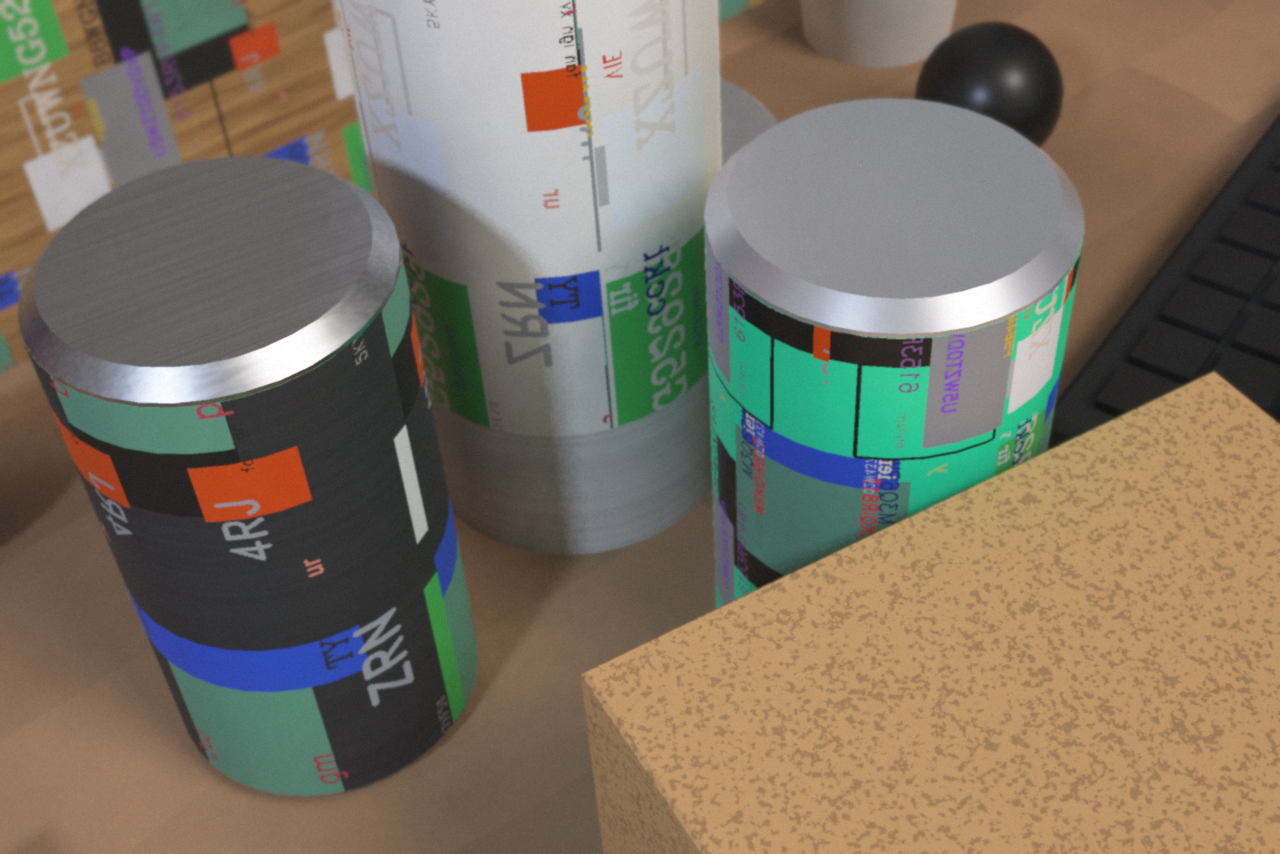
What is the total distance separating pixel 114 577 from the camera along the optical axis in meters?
0.394

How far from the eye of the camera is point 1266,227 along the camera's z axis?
439 millimetres

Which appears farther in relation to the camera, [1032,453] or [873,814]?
[1032,453]

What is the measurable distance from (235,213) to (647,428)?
0.114 meters

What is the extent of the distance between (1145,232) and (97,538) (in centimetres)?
29.7

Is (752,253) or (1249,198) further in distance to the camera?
(1249,198)

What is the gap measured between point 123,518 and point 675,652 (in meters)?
0.103

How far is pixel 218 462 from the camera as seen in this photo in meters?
0.272

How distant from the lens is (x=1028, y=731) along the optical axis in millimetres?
245

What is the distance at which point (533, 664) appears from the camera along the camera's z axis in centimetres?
36.9

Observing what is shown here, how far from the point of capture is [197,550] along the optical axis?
0.287 meters

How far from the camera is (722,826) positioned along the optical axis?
23.6 centimetres

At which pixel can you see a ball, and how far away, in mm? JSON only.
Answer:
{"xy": [997, 77], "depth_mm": 460}

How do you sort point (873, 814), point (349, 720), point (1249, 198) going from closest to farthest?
1. point (873, 814)
2. point (349, 720)
3. point (1249, 198)

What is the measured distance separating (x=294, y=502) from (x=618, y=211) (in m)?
0.089

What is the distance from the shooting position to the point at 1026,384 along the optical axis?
0.929 ft

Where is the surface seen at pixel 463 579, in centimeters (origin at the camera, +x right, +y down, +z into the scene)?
(-3.7, 3.2, 34.7)

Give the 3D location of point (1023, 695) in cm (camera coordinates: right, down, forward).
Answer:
(5.9, 4.1, 25.0)
